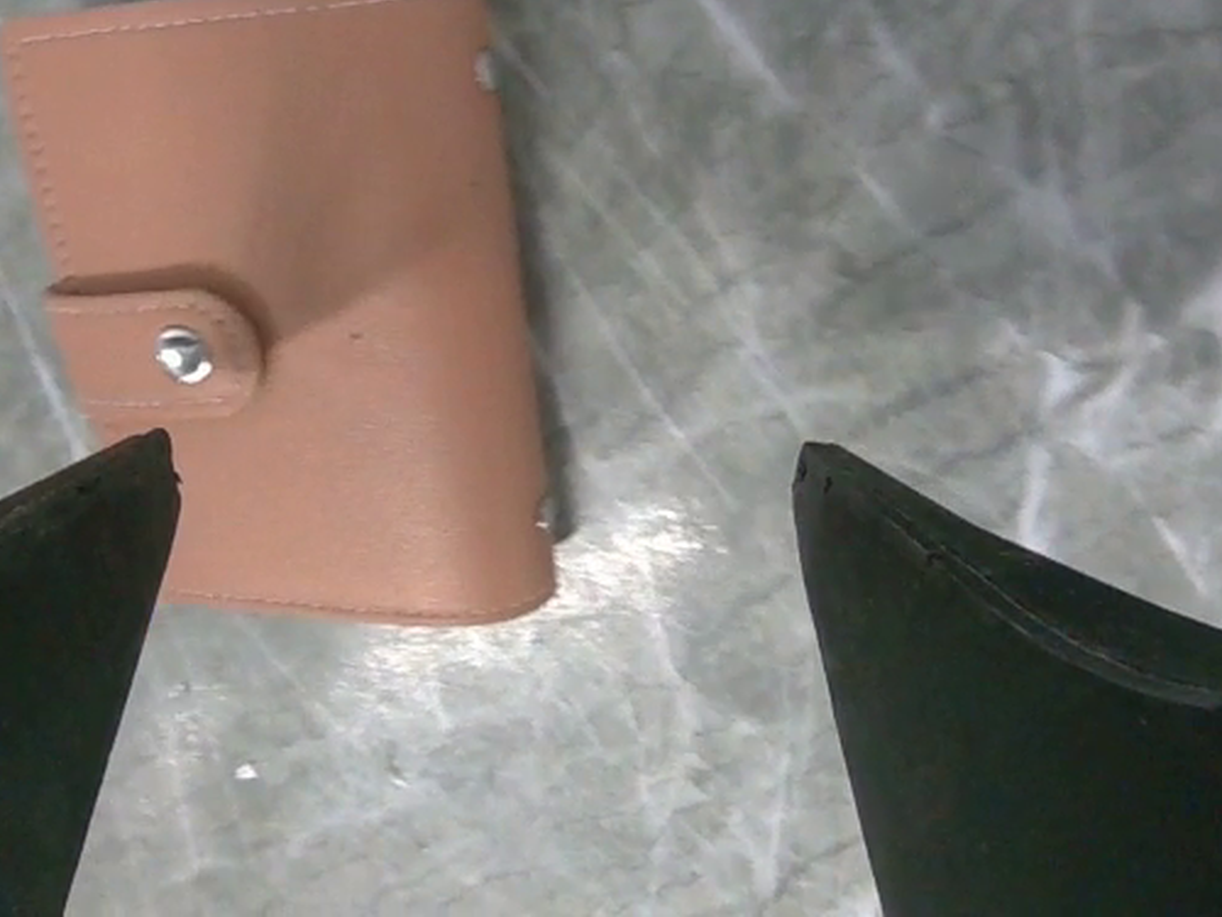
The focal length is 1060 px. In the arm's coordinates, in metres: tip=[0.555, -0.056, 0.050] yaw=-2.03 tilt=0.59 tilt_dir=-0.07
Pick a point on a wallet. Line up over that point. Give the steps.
Wallet: at (260, 123)
Where the gripper would land: (516, 402)
Offset right in the image: about -0.036 m
Offset up in the image: about 0.044 m
Image right, in the arm's axes = (cos(yaw), sin(yaw)) = (cos(-2.03), sin(-2.03)) = (-0.443, -0.896)
Image up, in the arm's axes = (-sin(yaw), cos(yaw)) = (0.896, -0.443)
Move = offset right * image right + offset up * image up = -0.036 * (-0.443, -0.896) + 0.044 * (0.896, -0.443) = (0.055, 0.013) m
New position = tip + move = (0.555, -0.056) + (0.055, 0.013) = (0.610, -0.043) m
Distance to move = sqrt(0.055^2 + 0.013^2) = 0.057 m
Lined up to begin with (within 0.02 m)? 0.057 >= 0.02, so no
